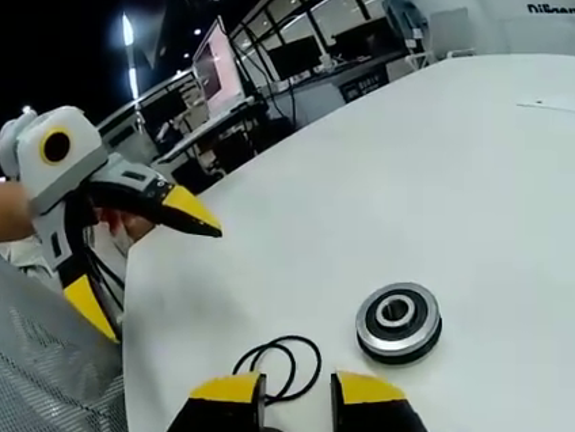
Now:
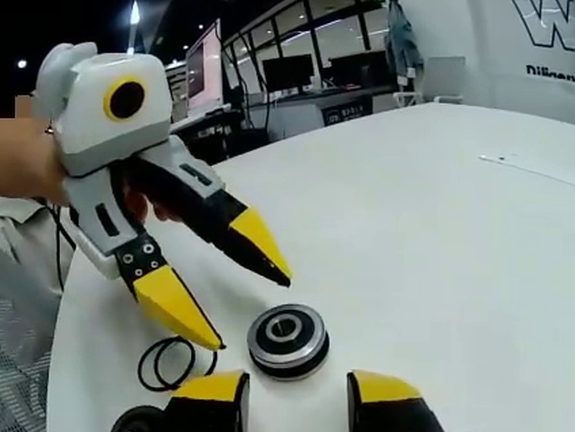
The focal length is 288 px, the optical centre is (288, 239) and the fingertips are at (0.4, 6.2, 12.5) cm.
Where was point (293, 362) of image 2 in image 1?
[408, 348]
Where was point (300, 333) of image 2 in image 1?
[414, 314]
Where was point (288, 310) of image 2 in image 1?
[396, 290]
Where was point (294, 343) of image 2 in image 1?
[409, 326]
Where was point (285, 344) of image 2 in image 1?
[399, 328]
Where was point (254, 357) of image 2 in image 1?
[365, 347]
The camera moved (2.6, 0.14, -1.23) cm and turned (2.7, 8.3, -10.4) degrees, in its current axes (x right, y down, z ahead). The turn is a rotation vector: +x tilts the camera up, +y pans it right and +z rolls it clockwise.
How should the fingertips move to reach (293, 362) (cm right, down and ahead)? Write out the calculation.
Match in image 1: (408, 348)
Lens distortion: too large to triangulate
Depth by eye ≈ 13.1 cm
Right of the camera ≈ 0.2 cm
Down from the camera ≈ 6.0 cm
Offset = (right, down, depth) − fingertips = (0.2, 6.0, 13.1) − (0.4, 6.2, 12.5) = (-0.2, -0.2, 0.6) cm
Would the fingertips close on that exact spot? maybe
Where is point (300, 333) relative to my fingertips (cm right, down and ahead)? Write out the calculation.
Match in image 1: (414, 314)
Lens distortion: too large to triangulate
Depth by eye ≈ 14.1 cm
Right of the camera ≈ 0.6 cm
Down from the camera ≈ 4.8 cm
Offset = (right, down, depth) − fingertips = (0.6, 4.8, 14.1) − (0.4, 6.2, 12.5) = (0.2, -1.4, 1.6) cm
Would the fingertips close on that exact spot? no
